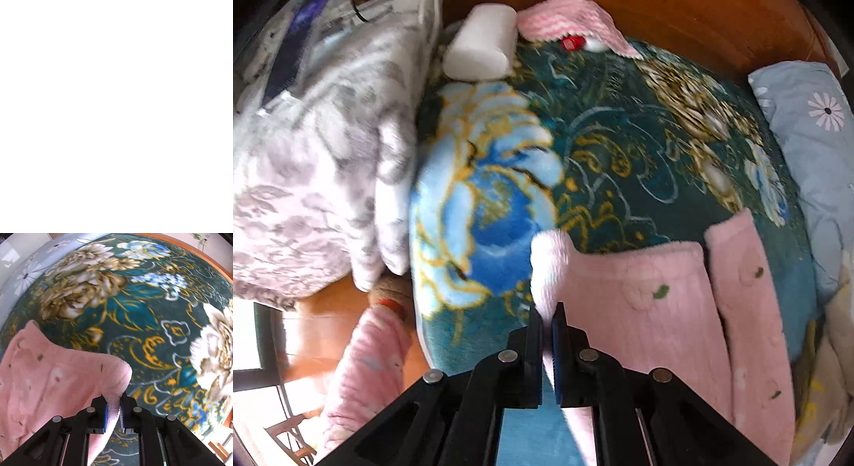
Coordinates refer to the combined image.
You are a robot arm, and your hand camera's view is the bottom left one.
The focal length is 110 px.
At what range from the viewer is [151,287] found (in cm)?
18.9

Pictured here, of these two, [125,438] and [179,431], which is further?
[125,438]

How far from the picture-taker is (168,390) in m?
0.14

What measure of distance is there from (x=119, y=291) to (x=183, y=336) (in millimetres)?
142

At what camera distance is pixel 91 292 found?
8.00 inches

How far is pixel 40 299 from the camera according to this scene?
239 mm

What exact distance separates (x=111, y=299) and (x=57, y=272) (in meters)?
0.27

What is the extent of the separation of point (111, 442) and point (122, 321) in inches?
7.82

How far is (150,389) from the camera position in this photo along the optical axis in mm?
143

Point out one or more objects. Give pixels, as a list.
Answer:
- blanket [67, 379]

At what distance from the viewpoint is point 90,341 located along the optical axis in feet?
0.57

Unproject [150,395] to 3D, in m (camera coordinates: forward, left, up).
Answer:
(0.141, -0.048, -0.065)

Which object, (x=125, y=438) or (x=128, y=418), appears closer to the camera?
(x=128, y=418)

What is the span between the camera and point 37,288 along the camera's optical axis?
0.26 metres

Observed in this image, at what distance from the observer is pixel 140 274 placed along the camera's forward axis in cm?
20.5

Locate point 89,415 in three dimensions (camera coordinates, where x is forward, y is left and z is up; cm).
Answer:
(6.5, 1.9, -4.6)

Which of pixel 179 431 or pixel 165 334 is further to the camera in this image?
pixel 165 334

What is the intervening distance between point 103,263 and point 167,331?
252 millimetres
